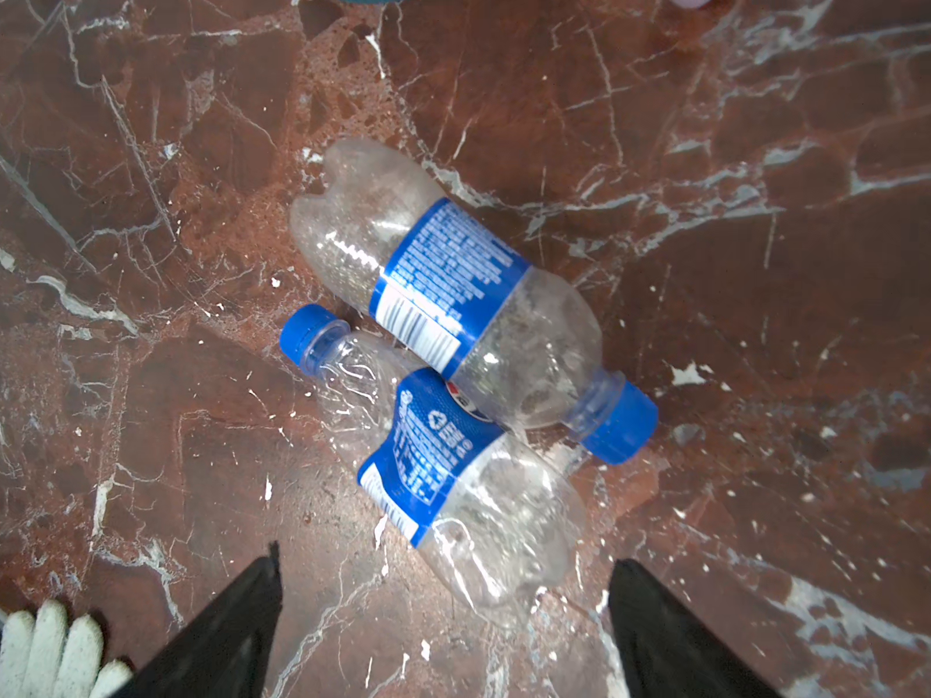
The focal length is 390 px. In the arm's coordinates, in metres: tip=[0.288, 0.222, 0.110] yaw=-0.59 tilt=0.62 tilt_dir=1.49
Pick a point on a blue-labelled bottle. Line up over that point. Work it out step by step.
Blue-labelled bottle: pixel (490, 515)
Where the gripper would land: (479, 513)
Error right in the image ≈ 0.004 m
Error up in the image ≈ -0.001 m
Image right, in the arm's axes = (cos(yaw), sin(yaw)) = (cos(-0.59), sin(-0.59)) = (0.831, -0.556)
Image up, in the arm's axes = (-sin(yaw), cos(yaw)) = (0.556, 0.831)
Move = error right * image right + error up * image up = 0.004 * (0.831, -0.556) + (-0.001) * (0.556, 0.831) = (0.003, -0.003) m
Goal = tip + move = (0.288, 0.222) + (0.003, -0.003) = (0.291, 0.219) m
Length of the move = sqrt(0.003^2 + (-0.003)^2) = 0.004 m
Lined up before the move (within 0.02 m)? 0.004 < 0.02, so yes
